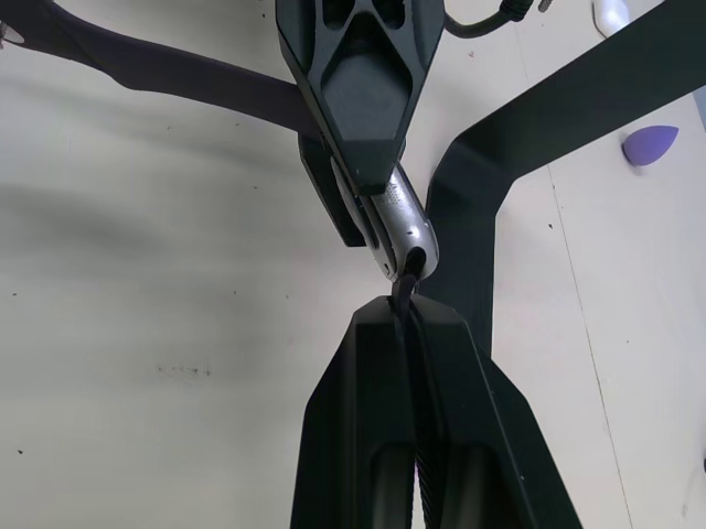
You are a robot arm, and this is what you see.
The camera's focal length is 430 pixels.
Would you say pixel column 403, row 338 lies more than 52 millimeters from where the camera is? Return a boolean.
Answer: true
Range to pixel column 616, row 475? No need to be exact.
Answer: The picture puts pixel column 616, row 475 at a depth of 298 millimeters.
Pixel column 154, row 293 is how far from pixel column 558, row 77? No need to be exact.
Answer: The vector from pixel column 558, row 77 to pixel column 154, row 293 has a length of 211 millimeters.
How far away does pixel column 154, row 293 sit from the point where this was shot? No need to be exact.
Answer: In camera coordinates, pixel column 154, row 293 has a depth of 169 millimeters.
Pixel column 546, row 231 — depth? No need to be exact.
Answer: Looking through the camera, pixel column 546, row 231 is about 330 millimeters away.
How far does pixel column 477, row 135 lie from the point of view of this shot? No need to be exact.
Answer: The distance from the camera to pixel column 477, row 135 comes out to 261 millimeters.
